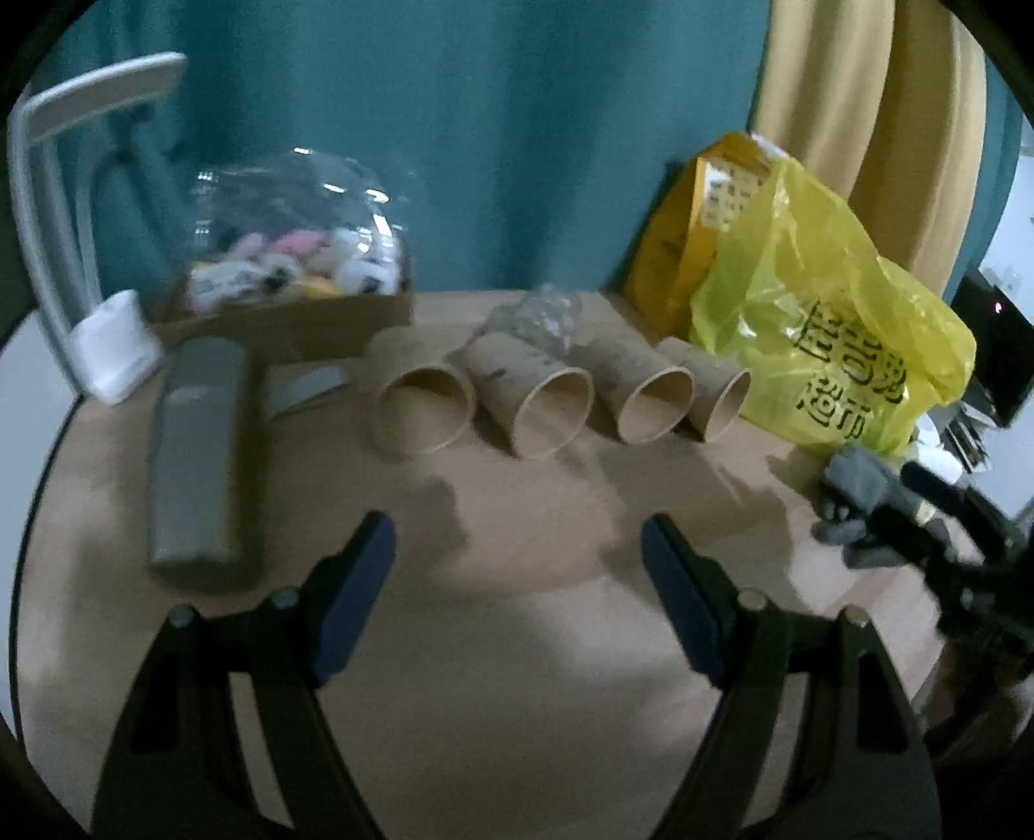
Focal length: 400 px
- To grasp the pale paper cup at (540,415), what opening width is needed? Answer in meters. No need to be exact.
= 0.06
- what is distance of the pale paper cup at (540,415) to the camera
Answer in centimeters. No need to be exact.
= 32
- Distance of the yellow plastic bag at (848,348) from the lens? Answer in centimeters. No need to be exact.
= 29
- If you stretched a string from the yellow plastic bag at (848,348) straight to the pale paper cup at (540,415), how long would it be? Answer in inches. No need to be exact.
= 13
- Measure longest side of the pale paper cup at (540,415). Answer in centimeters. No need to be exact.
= 10
